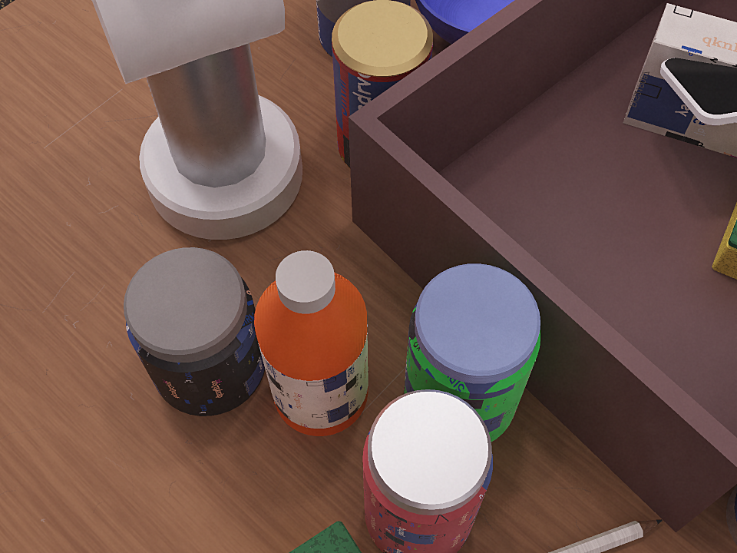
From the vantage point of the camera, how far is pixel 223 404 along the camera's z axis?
57.6 cm

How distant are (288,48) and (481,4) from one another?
166 millimetres

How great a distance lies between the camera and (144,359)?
52.6 centimetres

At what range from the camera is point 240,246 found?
0.654 m

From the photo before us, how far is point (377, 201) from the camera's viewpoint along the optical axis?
0.604 m

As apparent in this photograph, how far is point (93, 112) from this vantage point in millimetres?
713

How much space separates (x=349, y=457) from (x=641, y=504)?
0.183m

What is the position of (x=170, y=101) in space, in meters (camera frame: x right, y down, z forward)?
(-0.122, -0.107, 0.560)

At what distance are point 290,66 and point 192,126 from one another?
181mm

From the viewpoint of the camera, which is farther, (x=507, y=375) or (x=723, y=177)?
(x=723, y=177)

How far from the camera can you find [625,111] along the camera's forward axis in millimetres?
707

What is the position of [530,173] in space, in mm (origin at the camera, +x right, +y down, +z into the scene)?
(121, -76, 679)

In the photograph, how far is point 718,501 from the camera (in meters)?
0.564

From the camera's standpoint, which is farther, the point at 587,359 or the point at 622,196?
the point at 622,196

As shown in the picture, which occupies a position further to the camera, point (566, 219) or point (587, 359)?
point (566, 219)

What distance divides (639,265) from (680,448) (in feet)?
0.612

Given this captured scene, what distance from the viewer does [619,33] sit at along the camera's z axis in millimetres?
742
